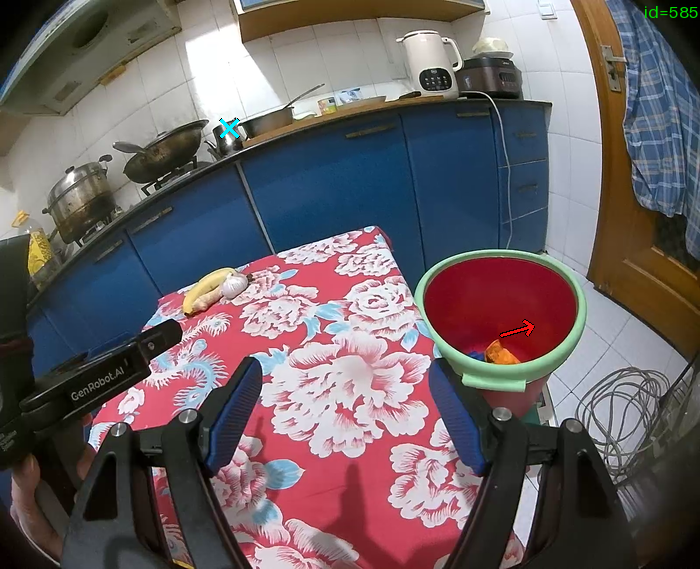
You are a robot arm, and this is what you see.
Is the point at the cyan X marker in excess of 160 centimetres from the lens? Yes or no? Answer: No.
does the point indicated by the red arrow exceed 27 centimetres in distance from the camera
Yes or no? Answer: Yes.
